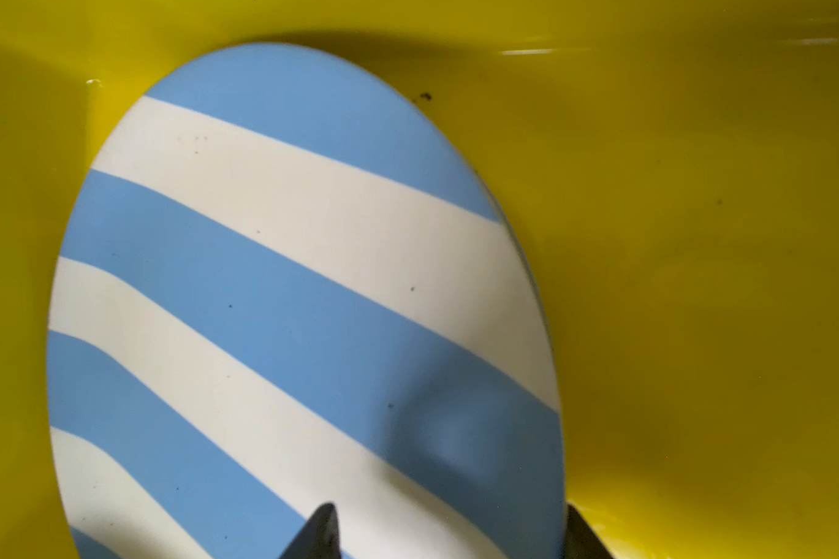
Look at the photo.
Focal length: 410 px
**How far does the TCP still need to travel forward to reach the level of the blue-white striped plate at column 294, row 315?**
About 1.6 inches along the axis.

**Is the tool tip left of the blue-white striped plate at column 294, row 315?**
No.

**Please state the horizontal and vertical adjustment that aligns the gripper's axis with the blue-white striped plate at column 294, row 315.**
Move 1.7 inches to the left and 1.1 inches up.

